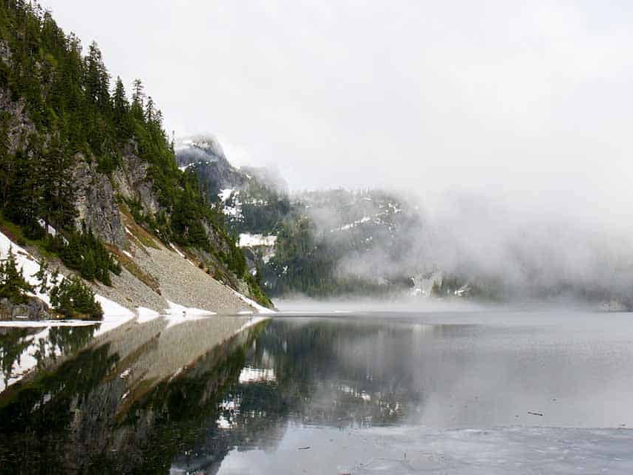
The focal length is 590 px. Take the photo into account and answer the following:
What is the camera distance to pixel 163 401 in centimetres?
2361

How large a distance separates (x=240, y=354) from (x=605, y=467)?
3029cm

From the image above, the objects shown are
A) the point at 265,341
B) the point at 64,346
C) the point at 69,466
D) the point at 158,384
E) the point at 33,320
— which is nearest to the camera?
the point at 69,466

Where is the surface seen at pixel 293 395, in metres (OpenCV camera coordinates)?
(-1.06, 7.29, 27.04)

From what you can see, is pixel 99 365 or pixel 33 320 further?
pixel 33 320

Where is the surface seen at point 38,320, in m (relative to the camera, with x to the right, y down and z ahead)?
(-32.48, 9.77, 68.32)

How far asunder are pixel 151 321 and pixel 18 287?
1690 centimetres

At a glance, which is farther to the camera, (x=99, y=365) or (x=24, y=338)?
(x=24, y=338)

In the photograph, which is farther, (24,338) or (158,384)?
(24,338)

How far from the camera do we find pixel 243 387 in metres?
28.4

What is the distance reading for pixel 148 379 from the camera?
94.4 feet

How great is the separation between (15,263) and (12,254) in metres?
1.44

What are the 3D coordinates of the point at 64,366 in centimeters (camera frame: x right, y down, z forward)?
(-1344, 688, 3120)

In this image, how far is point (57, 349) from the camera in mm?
38715

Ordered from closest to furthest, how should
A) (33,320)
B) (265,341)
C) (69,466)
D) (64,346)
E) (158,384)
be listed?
(69,466) → (158,384) → (64,346) → (265,341) → (33,320)

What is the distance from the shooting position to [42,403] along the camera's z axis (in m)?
21.8

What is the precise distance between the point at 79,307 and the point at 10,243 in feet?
42.3

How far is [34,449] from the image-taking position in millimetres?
15551

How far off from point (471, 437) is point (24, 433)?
14.1 metres

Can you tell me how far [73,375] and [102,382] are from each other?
2.46 metres

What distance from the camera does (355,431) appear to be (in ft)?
66.5

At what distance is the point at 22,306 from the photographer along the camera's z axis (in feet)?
222

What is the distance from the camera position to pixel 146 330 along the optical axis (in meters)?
60.4
